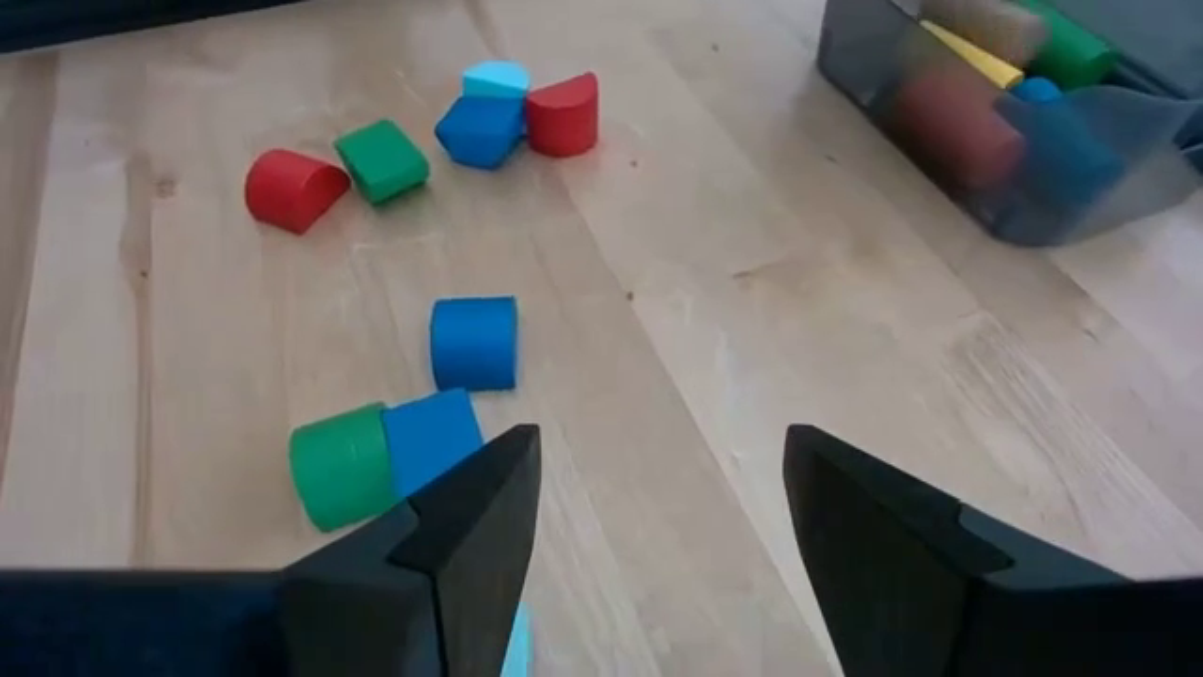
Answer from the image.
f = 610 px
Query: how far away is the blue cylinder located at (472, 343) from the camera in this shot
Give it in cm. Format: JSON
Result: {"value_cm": 22.3}
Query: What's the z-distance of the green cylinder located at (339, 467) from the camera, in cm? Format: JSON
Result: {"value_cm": 19.4}
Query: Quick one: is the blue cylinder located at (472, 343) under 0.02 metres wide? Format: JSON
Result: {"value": false}
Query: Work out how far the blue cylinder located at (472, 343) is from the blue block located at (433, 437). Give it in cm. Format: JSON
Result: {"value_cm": 4.0}
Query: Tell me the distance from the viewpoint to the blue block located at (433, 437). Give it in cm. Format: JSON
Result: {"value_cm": 19.9}
